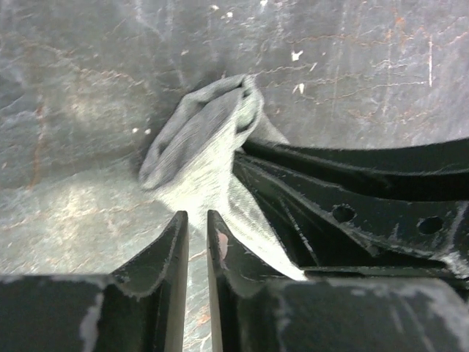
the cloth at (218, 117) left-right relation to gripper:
right
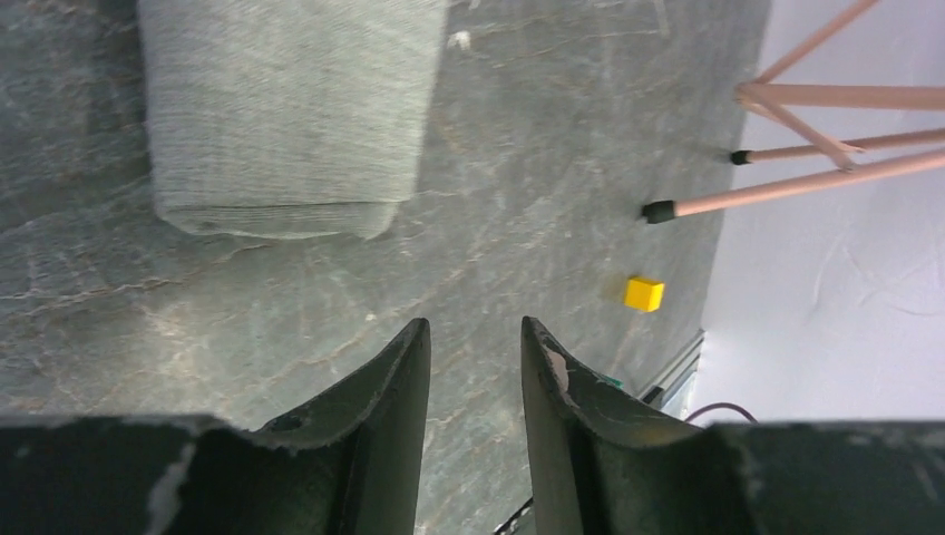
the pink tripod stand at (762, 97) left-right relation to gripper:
right
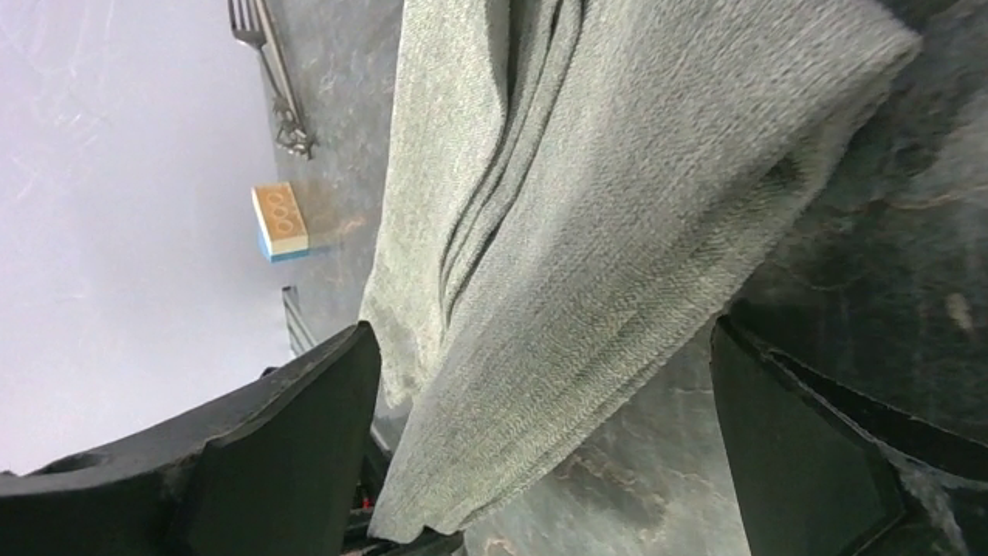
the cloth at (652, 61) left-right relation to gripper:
right
